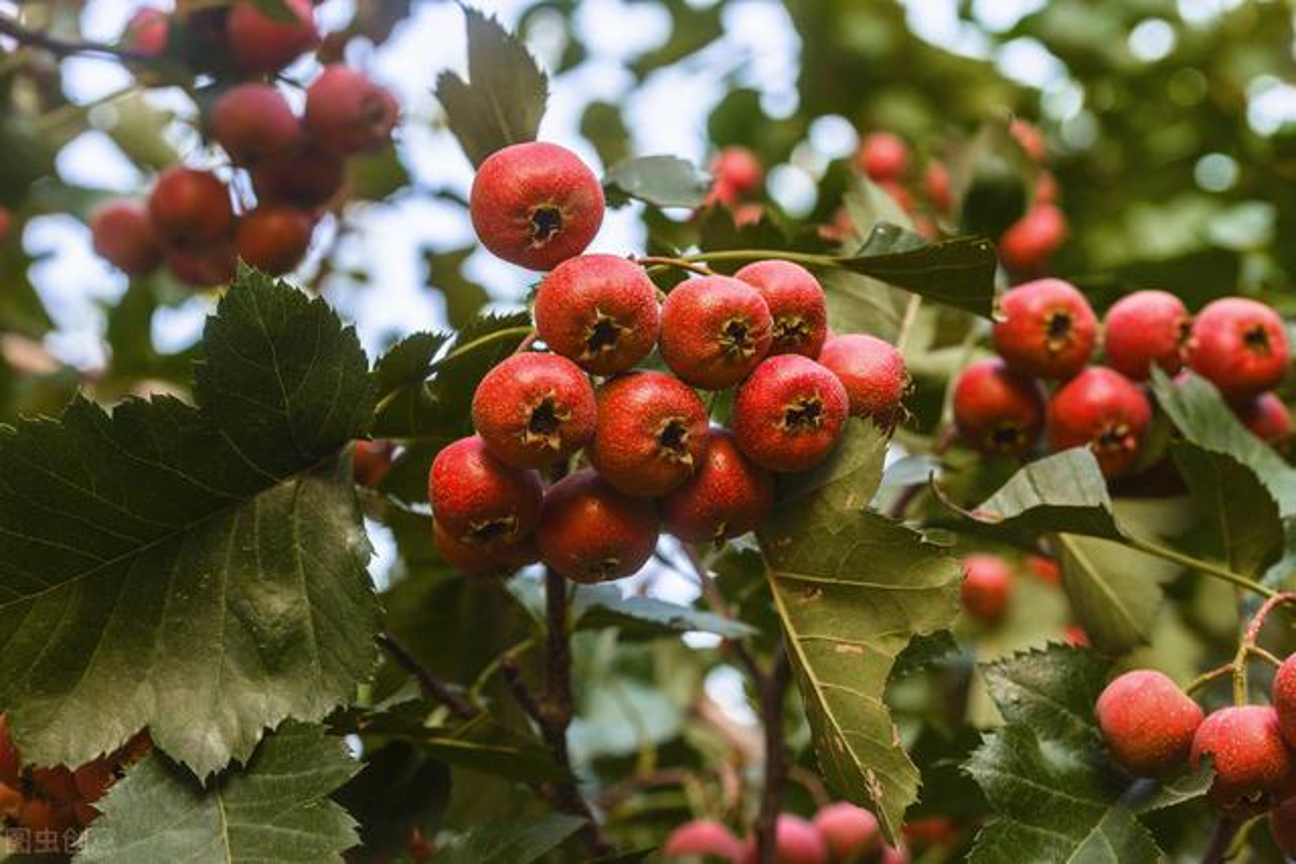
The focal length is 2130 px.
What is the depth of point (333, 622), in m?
0.310
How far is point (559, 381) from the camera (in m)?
0.291
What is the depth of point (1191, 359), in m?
0.379
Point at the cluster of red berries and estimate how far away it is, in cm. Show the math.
Location: (636, 403)
Endpoints: (438, 456), (896, 355)
Span in the image = √((896 - 438)² + (456 - 355)²) = 469 px
Physical span ≈ 6.6 cm
Depth = focal length · physical span / span in the image = 2130 · 6.6 / 469 = 30.0 cm
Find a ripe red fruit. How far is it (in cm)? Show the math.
Location: (535, 205)
Endpoints: (470, 195), (602, 215)
Span in the image = √((602 - 470)² + (215 - 195)²) = 134 px
Physical span ≈ 1.9 cm
Depth = focal length · physical span / span in the image = 2130 · 1.9 / 134 = 30.2 cm
